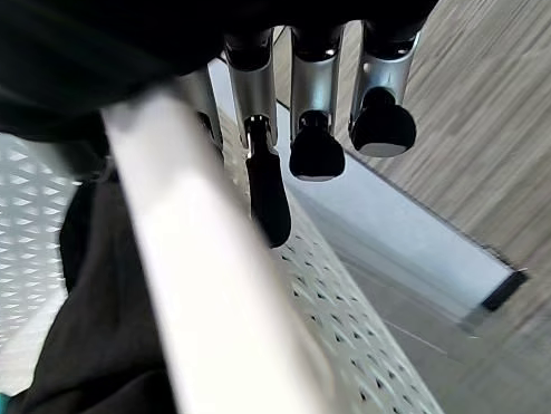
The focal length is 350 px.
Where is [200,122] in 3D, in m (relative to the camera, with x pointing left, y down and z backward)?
(0.017, -0.019, -0.080)

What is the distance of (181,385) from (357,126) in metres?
0.092

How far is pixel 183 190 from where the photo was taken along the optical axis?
8.4 centimetres

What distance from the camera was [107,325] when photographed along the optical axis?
0.152 meters

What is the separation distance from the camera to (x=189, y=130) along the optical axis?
0.076 m

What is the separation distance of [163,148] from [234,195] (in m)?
0.018

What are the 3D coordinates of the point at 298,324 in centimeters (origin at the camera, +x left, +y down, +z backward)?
(-0.6, 3.3, -10.0)

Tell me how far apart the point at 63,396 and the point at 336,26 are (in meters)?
0.162

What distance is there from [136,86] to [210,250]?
4.5 centimetres

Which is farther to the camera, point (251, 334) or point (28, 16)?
point (251, 334)

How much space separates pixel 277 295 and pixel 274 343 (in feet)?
0.043

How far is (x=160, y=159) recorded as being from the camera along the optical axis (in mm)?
76

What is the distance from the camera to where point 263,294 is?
97 millimetres

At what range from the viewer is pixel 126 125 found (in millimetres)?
76

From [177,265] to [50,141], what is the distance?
0.138 feet

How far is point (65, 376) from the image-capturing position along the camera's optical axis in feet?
0.464

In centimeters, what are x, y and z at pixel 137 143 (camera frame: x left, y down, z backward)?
(2.9, -1.4, -7.5)

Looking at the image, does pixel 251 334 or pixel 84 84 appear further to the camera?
pixel 251 334

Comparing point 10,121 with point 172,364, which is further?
point 172,364

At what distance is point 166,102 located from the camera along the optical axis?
0.251 feet

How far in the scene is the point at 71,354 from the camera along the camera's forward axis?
0.147 meters
